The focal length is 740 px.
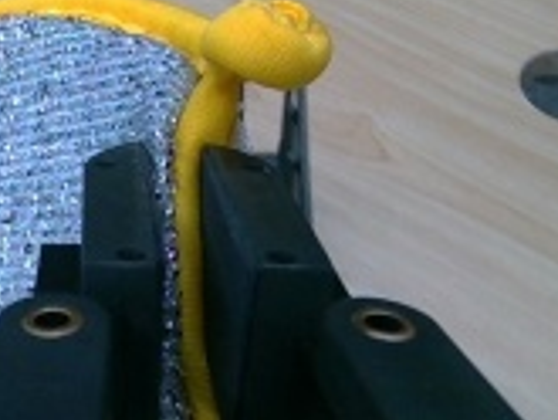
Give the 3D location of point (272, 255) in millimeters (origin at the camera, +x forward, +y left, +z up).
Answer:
(80, 1, -5)

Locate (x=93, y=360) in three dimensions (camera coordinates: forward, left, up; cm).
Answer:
(6.4, 1.6, -1.3)

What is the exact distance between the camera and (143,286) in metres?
0.076

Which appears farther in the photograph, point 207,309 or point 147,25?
point 147,25

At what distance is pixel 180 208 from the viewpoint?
103 millimetres

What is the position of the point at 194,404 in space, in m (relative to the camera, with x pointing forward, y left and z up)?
(0.095, 0.011, -0.025)

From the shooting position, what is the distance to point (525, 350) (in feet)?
0.968

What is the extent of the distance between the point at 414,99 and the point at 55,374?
32.4 cm

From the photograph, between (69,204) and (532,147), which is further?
(532,147)

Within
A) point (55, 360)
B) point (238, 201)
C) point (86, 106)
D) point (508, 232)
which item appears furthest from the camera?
point (508, 232)

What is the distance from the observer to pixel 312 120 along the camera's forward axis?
1.175ft

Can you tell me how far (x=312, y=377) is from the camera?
0.080 m

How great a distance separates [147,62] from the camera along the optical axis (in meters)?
0.118

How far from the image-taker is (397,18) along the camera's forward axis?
40.1cm

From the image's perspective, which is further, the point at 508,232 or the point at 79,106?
the point at 508,232

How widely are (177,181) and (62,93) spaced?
0.027 metres

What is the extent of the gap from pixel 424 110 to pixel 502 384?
134 mm

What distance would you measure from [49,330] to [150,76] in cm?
5.8

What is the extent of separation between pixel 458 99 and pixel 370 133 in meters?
0.047

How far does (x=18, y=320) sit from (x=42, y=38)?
6.9 cm

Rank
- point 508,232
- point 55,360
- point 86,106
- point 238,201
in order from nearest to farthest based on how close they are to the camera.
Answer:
point 55,360 < point 238,201 < point 86,106 < point 508,232

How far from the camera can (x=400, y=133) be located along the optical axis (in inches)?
13.95

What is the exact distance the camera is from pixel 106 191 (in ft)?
0.295
